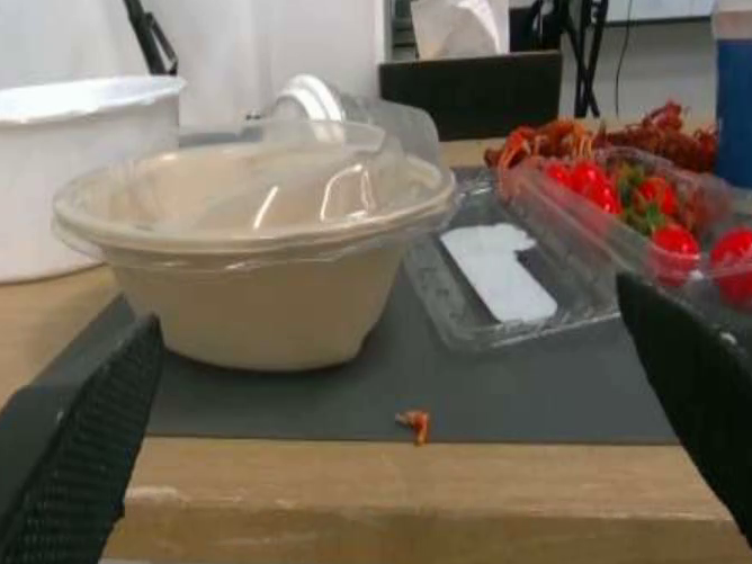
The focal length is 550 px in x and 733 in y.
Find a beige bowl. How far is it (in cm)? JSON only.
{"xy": [251, 247], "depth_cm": 20.5}
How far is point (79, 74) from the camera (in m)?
0.840
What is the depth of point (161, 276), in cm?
22.9
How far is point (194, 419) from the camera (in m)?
0.237
